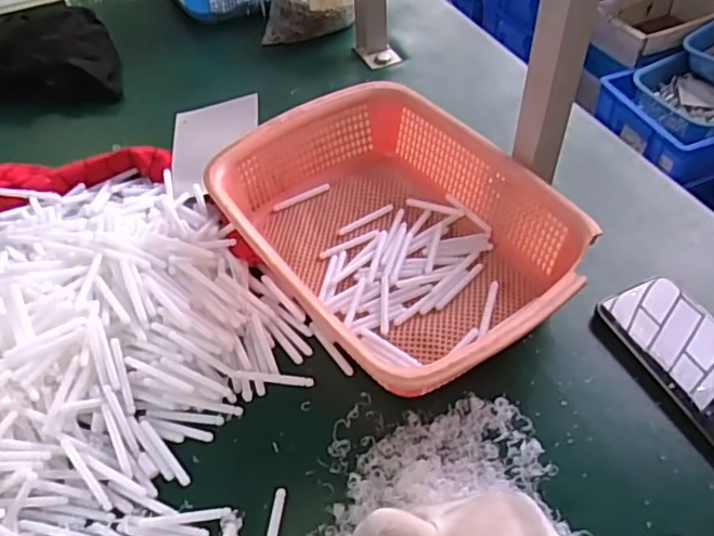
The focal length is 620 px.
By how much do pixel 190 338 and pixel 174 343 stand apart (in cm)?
1.2

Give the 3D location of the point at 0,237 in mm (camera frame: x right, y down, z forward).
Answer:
(-318, -27, 561)

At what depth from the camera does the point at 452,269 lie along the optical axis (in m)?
0.523

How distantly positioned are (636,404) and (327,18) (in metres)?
0.561

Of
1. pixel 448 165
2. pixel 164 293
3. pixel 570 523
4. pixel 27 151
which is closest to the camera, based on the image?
pixel 570 523

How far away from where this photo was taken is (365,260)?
1.764ft

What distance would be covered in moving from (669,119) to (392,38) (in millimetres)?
786

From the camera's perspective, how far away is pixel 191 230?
1.798ft

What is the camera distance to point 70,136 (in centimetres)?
73.0

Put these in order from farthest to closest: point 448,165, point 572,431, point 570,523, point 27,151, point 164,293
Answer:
point 27,151 > point 448,165 > point 164,293 > point 572,431 > point 570,523

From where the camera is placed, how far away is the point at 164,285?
502mm

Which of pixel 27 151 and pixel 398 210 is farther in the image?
pixel 27 151

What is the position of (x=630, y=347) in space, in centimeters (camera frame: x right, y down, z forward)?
(21.0, 6.1, 46.8)

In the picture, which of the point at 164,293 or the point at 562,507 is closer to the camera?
the point at 562,507

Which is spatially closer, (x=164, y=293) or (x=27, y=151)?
(x=164, y=293)

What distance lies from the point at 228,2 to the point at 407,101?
1.215ft

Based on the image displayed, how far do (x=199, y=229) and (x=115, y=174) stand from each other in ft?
0.443

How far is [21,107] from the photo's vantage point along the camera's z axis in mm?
737

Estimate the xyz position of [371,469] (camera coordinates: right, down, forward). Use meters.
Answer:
(0.010, 0.138, 0.420)

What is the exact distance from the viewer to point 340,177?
1.985 ft

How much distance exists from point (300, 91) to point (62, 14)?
0.316 metres

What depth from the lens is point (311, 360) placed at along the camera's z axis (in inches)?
19.15

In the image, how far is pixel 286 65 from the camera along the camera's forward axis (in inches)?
30.17
